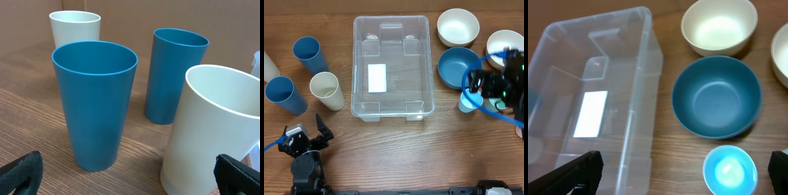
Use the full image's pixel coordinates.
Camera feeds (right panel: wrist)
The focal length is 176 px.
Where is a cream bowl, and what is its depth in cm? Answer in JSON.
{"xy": [718, 26], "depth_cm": 46.6}
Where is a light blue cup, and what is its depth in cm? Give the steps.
Location: (729, 169)
Edges: (703, 170), (756, 170)
Size in pixels = 756 − 703 = 53 px
Actual size ≈ 8.9 cm
Distance from the camera = focal length × actual size / size in pixels = 176 × 8.9 / 53 = 29.6 cm
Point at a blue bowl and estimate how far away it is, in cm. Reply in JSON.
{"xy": [717, 97], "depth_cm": 39.1}
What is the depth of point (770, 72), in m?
0.385
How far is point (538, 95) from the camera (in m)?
0.385
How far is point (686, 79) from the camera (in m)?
0.376
